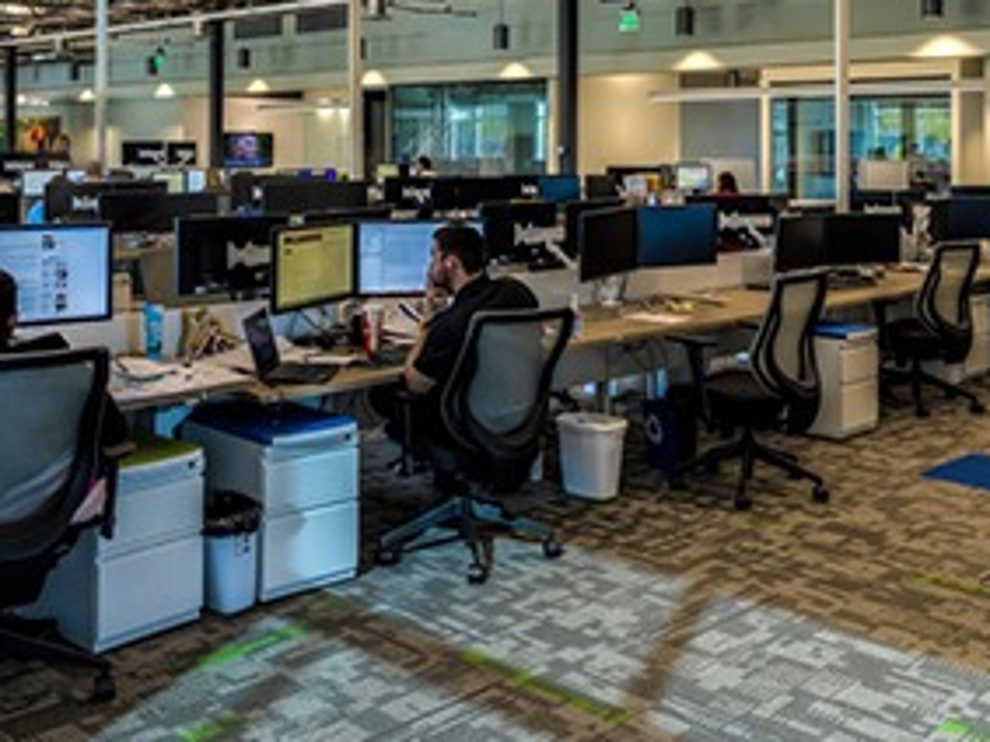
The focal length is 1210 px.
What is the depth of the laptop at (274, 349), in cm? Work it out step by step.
Opposite edges: (241, 322), (332, 379)
Physical size: about 35.8 cm
Apparent size = sqrt((332 - 241)^2 + (379 - 322)^2) = 107 px
Depth = focal length * physical size / apparent size = 1210 * 35.8 / 107 = 404.8 cm
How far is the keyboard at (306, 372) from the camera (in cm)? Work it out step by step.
Opposite edges: (259, 376), (338, 374)
Physical size: about 26.6 cm
Apparent size = sqrt((338 - 259)^2 + (376 - 374)^2) = 79 px
Depth = focal length * physical size / apparent size = 1210 * 26.6 / 79 = 407.4 cm
